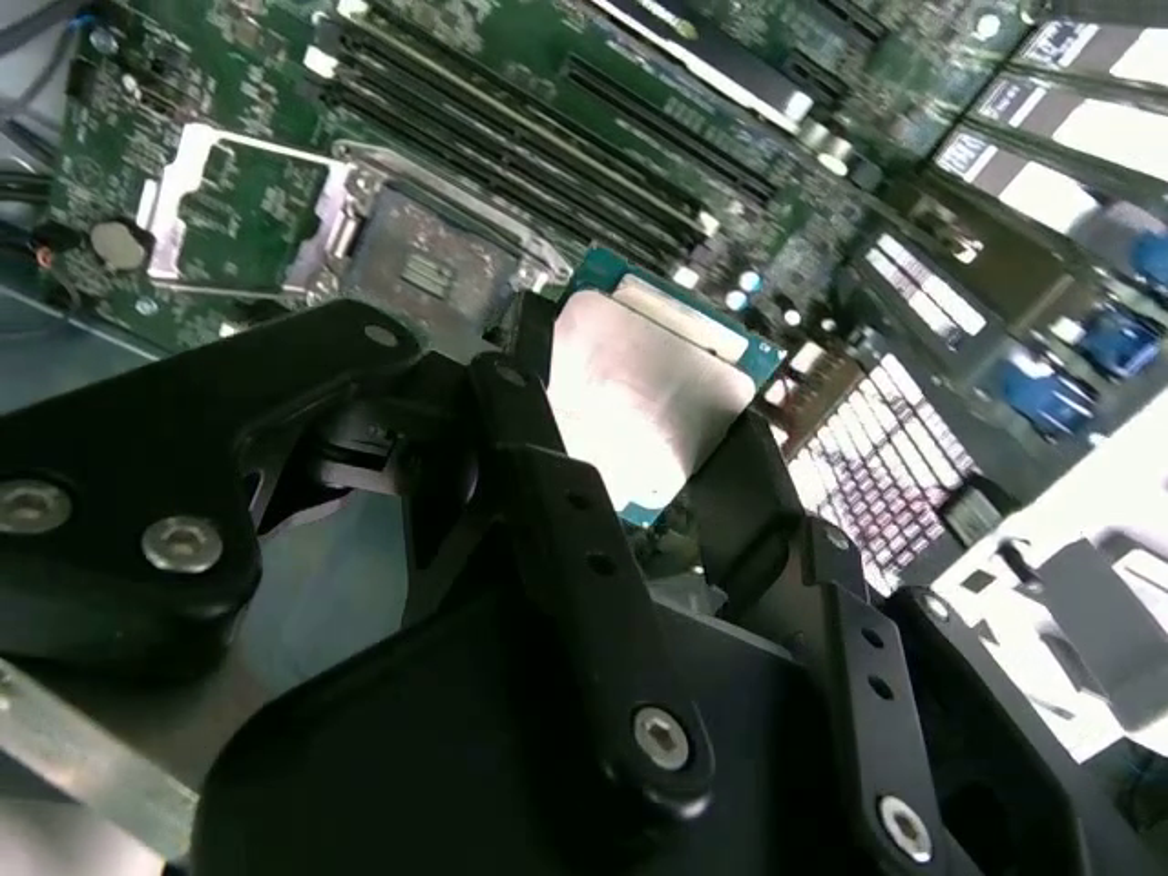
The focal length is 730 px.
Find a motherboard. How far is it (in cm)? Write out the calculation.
Location: (362, 104)
Edges: (57, 175), (895, 175)
Apparent size = 895 - 57 = 838 px
Actual size: about 32.4 cm
Distance = focal length * actual size / apparent size = 730 * 32.4 / 838 = 28.2 cm
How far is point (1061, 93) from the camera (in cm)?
25.8
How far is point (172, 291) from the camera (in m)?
0.302
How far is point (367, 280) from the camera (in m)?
0.296
